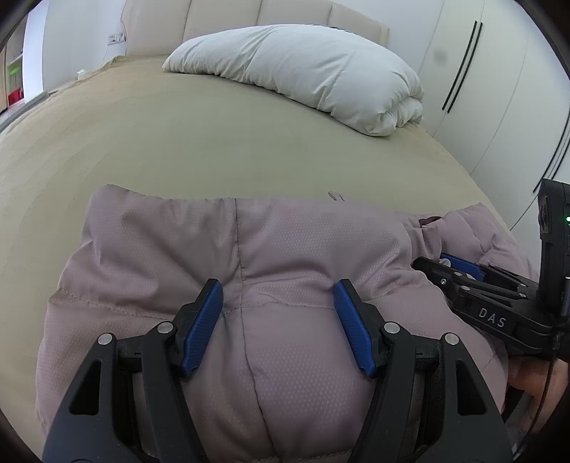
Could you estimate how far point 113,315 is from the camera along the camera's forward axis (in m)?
0.09

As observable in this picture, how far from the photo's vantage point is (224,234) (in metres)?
0.13

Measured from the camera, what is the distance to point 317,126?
401 mm

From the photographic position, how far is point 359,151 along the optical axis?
1.204ft

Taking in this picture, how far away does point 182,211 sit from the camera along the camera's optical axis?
0.13 metres

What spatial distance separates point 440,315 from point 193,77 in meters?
0.81

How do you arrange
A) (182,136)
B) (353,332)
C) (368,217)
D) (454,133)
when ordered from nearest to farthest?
(353,332), (368,217), (182,136), (454,133)

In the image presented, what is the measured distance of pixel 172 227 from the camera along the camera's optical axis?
0.12 metres

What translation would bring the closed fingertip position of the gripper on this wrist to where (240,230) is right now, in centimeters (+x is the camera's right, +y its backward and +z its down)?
(-2.2, -0.1, -3.4)

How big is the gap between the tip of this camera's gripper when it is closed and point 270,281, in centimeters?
1.2

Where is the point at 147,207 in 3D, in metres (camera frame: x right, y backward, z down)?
(-0.077, -0.114, -0.013)

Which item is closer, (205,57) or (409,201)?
(409,201)

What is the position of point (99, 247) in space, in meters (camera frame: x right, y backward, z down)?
(-0.103, -0.096, 0.011)

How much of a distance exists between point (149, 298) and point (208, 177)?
5.94 inches

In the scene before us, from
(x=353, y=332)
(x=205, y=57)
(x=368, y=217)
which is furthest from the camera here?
(x=205, y=57)

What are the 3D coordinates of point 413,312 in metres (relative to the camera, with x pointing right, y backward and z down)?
(0.074, -0.097, 0.045)

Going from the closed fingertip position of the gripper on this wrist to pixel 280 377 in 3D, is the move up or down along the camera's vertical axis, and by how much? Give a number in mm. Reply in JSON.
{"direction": "down", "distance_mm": 24}

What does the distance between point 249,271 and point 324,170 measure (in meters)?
0.20

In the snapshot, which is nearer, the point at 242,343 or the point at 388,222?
the point at 242,343

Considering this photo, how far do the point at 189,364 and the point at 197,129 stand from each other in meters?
0.31

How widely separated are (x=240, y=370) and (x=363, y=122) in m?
0.50

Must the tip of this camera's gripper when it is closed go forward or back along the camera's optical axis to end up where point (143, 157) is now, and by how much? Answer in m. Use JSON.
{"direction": "forward", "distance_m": 0.089}

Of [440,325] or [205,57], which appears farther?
[205,57]

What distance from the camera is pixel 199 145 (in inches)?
10.21

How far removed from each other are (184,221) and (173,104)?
14.38 inches

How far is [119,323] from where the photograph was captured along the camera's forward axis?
0.275 feet

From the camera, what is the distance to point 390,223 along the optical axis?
5.33 inches
